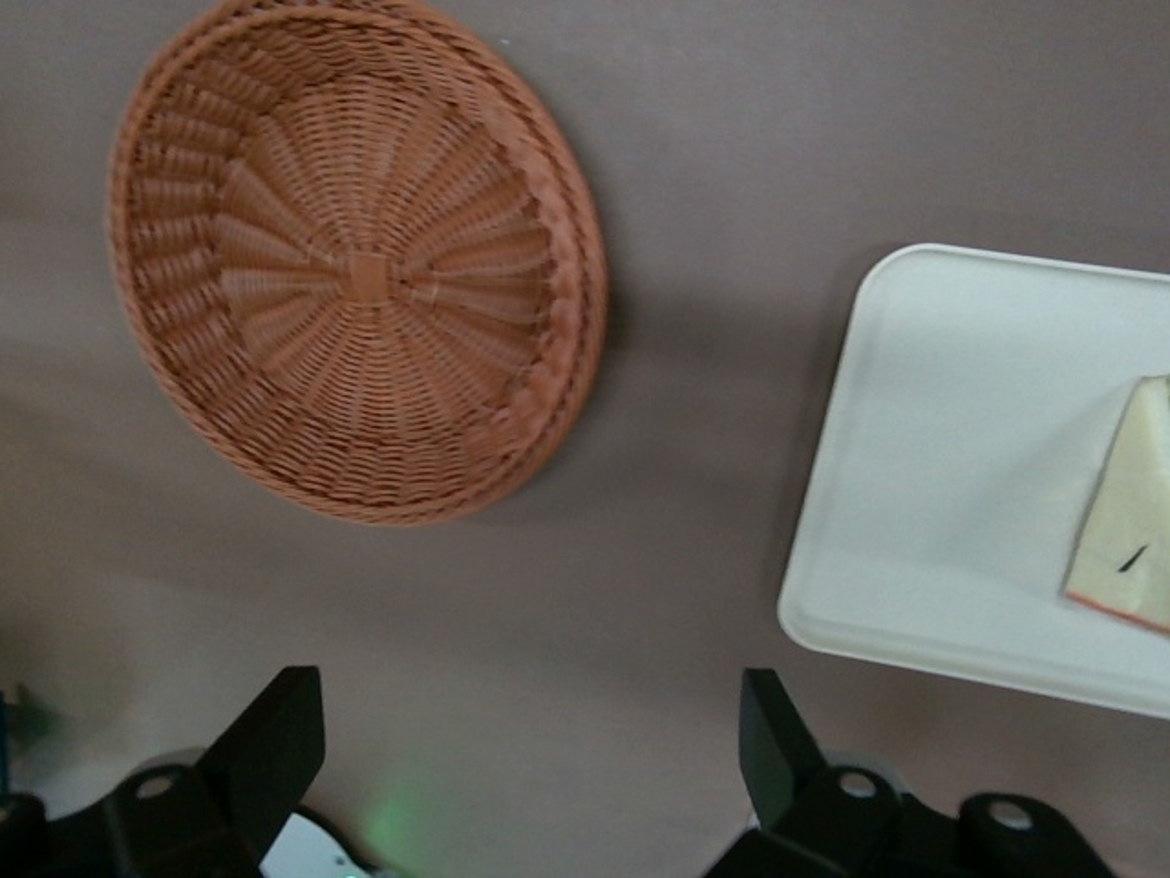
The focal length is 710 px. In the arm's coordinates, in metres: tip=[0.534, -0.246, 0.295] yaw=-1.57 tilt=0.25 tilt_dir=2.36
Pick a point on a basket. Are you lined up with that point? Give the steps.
Basket: pixel (357, 275)
Spot straight below the gripper: (651, 373)
Error right in the image ≈ -0.178 m
Error up in the image ≈ 0.060 m
Image right, in the arm's axes = (cos(yaw), sin(yaw)) = (cos(-1.57), sin(-1.57)) = (0.001, -1.000)
Image up, in the arm's axes = (-sin(yaw), cos(yaw)) = (1.000, 0.001)
Move = error right × image right + error up × image up = -0.178 × (0.001, -1.000) + 0.060 × (1.000, 0.001) = (0.060, 0.178) m
Goal = tip + move = (0.534, -0.246) + (0.060, 0.178) = (0.594, -0.068) m
Length of the move = √(0.060² + 0.178²) = 0.188 m
Lined up (within 0.02 m)? 0.188 ≥ 0.02, so no
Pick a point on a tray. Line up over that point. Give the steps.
Tray: pixel (951, 476)
Spot straight below the gripper: (651, 373)
Error right in the image ≈ 0.182 m
Error up in the image ≈ -0.058 m
Image right, in the arm's axes = (cos(yaw), sin(yaw)) = (cos(-1.57), sin(-1.57)) = (0.001, -1.000)
Image up, in the arm's axes = (-sin(yaw), cos(yaw)) = (1.000, 0.001)
Move = error right × image right + error up × image up = 0.182 × (0.001, -1.000) + (-0.058) × (1.000, 0.001) = (-0.058, -0.182) m
Goal = tip + move = (0.534, -0.246) + (-0.058, -0.182) = (0.476, -0.428) m
Length of the move = √((-0.058)² + (-0.182)²) = 0.191 m
Lined up before the move (within 0.02 m)? 0.191 ≥ 0.02, so no
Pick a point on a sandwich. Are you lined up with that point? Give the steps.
Sandwich: pixel (1132, 531)
Spot straight below the gripper: (651, 373)
Error right in the image ≈ 0.279 m
Error up in the image ≈ -0.081 m
Image right, in the arm's axes = (cos(yaw), sin(yaw)) = (cos(-1.57), sin(-1.57)) = (0.001, -1.000)
Image up, in the arm's axes = (-sin(yaw), cos(yaw)) = (1.000, 0.001)
Move = error right × image right + error up × image up = 0.279 × (0.001, -1.000) + (-0.081) × (1.000, 0.001) = (-0.081, -0.279) m
Goal = tip + move = (0.534, -0.246) + (-0.081, -0.279) = (0.453, -0.525) m
Length of the move = √((-0.081)² + (-0.279)²) = 0.291 m
Lined up (within 0.02 m)? 0.291 ≥ 0.02, so no
